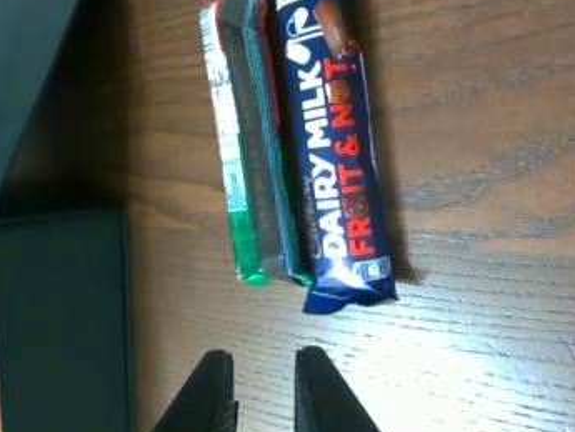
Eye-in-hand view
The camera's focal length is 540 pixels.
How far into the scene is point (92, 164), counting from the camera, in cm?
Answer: In this image, the depth of point (92, 164) is roughly 32.3 cm.
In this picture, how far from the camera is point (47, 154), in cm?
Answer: The distance between the lens and point (47, 154) is 35.1 cm.
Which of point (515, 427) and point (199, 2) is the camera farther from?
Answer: Ranking point (515, 427) and point (199, 2) by depth, the farther comes out as point (199, 2).
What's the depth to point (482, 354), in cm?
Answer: Point (482, 354) appears at a camera distance of 20.0 cm.
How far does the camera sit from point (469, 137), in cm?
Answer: Point (469, 137) lies at roughly 19.2 cm from the camera.
